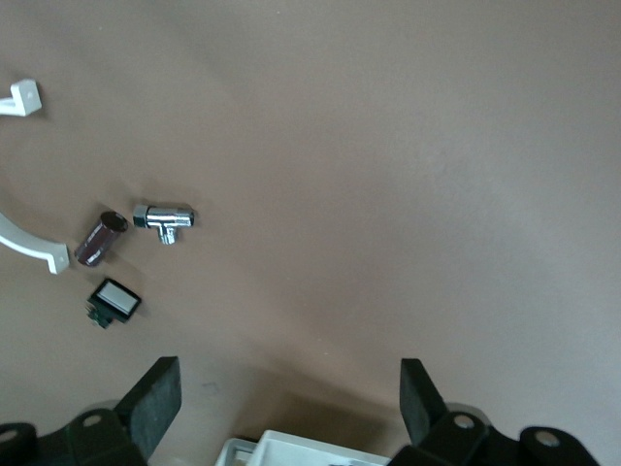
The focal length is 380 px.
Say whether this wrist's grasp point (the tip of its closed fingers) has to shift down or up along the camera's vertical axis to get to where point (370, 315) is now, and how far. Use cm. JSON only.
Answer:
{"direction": "down", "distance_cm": 3.3}

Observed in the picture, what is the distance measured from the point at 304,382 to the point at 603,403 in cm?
42.9

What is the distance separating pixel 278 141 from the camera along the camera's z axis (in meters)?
0.363

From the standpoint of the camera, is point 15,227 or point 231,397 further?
point 231,397

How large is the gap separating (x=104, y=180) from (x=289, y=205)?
0.192 m

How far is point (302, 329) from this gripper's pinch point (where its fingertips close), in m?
0.315

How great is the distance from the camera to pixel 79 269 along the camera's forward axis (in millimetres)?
436

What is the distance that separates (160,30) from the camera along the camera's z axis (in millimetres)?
319

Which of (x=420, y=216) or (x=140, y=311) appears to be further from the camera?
(x=140, y=311)

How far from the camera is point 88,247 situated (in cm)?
39.3

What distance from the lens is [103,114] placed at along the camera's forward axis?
352 millimetres

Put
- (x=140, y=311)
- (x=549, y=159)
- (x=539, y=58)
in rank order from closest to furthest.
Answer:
1. (x=539, y=58)
2. (x=549, y=159)
3. (x=140, y=311)

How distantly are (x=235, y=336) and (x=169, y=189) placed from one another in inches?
8.10

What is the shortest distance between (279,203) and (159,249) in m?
0.150

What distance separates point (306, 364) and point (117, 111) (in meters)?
0.371

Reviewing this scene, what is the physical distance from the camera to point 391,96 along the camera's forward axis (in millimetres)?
342

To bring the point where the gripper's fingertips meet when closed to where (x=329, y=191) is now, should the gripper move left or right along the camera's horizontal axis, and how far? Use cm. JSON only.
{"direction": "right", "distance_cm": 2.7}

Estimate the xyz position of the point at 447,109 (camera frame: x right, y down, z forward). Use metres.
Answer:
(0.124, -0.118, 0.346)

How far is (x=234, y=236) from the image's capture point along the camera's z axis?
413mm

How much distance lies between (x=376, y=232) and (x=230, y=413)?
0.358 metres

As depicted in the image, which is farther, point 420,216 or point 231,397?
point 231,397

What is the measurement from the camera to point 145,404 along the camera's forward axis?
120 mm

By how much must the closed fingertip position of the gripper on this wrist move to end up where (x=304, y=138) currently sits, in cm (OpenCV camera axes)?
(0.1, -15.7, 19.6)

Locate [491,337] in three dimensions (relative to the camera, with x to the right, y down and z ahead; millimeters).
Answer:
(227, 128, 478)

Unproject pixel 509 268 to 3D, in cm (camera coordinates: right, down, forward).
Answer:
(22.4, 3.6, 42.8)

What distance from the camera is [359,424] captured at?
1.848ft

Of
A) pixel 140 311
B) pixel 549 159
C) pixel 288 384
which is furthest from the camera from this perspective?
pixel 288 384
